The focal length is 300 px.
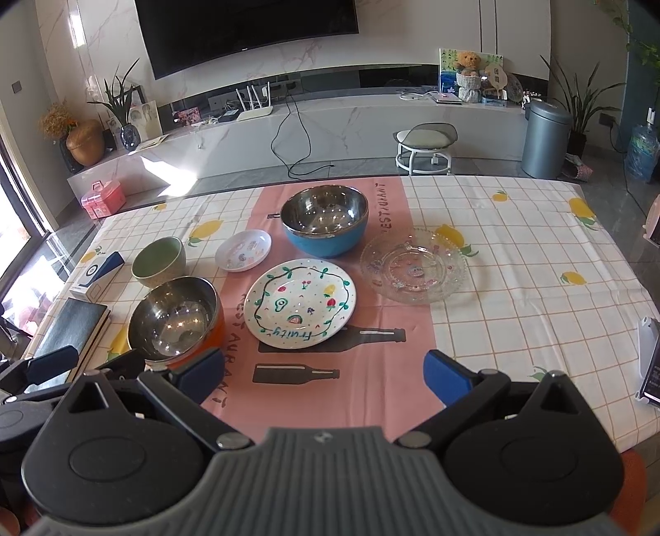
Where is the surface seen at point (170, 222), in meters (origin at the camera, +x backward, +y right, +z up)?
(-0.618, -0.340, 0.122)

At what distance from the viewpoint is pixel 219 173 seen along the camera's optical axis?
1706 millimetres

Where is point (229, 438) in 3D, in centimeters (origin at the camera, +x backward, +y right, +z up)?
(-5.6, -2.0, -3.3)

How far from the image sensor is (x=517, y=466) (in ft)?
0.14

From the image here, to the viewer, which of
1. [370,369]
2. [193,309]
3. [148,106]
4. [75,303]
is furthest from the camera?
[148,106]

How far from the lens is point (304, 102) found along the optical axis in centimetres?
152.4

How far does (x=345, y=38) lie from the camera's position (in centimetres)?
129.9

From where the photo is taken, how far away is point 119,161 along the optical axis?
1631 mm

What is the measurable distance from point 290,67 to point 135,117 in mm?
1086

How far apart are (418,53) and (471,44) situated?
12.82 inches

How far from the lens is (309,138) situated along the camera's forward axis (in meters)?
1.53

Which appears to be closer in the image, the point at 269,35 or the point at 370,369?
the point at 370,369

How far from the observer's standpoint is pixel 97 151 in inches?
65.80

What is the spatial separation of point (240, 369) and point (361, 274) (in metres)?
0.21

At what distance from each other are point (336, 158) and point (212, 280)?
1328 millimetres

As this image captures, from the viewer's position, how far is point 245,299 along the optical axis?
1.404 ft

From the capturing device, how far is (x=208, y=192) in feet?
5.20

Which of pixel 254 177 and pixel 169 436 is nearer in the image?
pixel 169 436

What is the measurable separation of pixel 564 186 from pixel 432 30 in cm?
130.4

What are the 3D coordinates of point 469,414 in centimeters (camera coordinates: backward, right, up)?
(-6.4, 3.5, -3.3)

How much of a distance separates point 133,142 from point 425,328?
2104 millimetres

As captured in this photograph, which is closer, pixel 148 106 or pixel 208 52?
pixel 208 52

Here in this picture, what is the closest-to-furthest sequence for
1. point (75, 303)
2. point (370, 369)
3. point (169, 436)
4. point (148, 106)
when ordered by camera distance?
point (169, 436) < point (370, 369) < point (75, 303) < point (148, 106)
